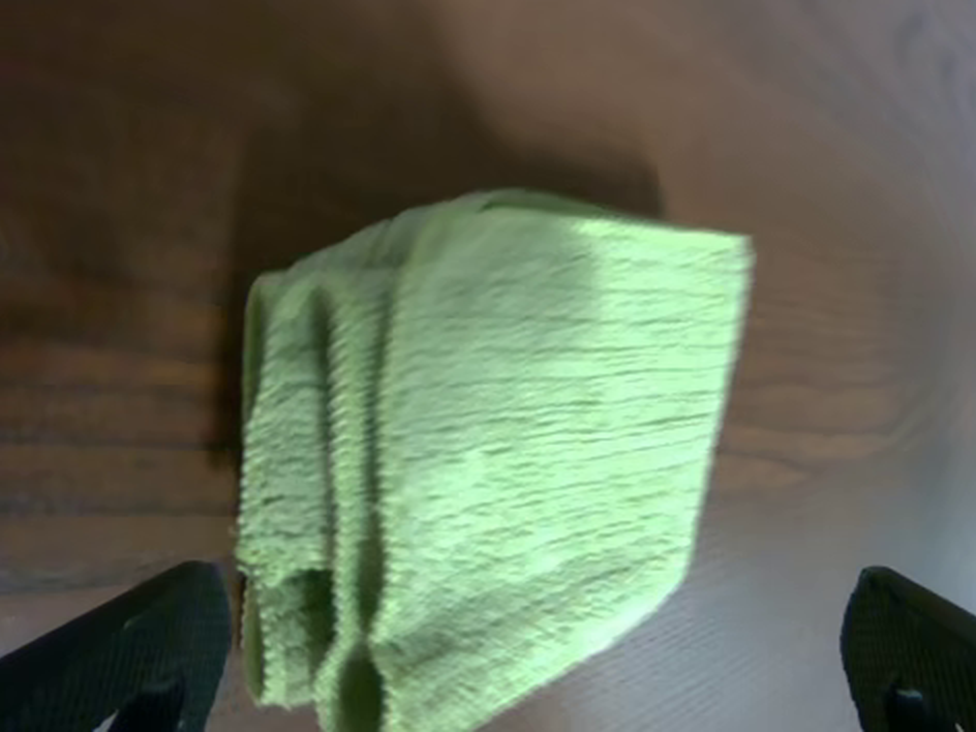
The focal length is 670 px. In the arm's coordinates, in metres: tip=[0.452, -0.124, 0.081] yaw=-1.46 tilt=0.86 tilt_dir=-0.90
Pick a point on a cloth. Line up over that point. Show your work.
Cloth: pixel (491, 350)
Going straight down, the gripper lands at: (335, 520)
Offset right in the picture ≈ 0.031 m
Offset up in the picture ≈ 0.034 m
Picture right, in the arm's axes = (cos(yaw), sin(yaw)) = (cos(-1.46), sin(-1.46)) = (0.111, -0.994)
Picture up, in the arm's axes = (-sin(yaw), cos(yaw)) = (0.994, 0.111)
Move = offset right · picture right + offset up · picture up = 0.031 · (0.111, -0.994) + 0.034 · (0.994, 0.111) = (0.037, -0.027) m
Target = tip + move = (0.452, -0.124) + (0.037, -0.027) = (0.489, -0.151) m
Length of the move = √(0.037² + (-0.027)²) = 0.046 m
Lined up to begin with (within 0.02 m)? 0.046 ≥ 0.02, so no
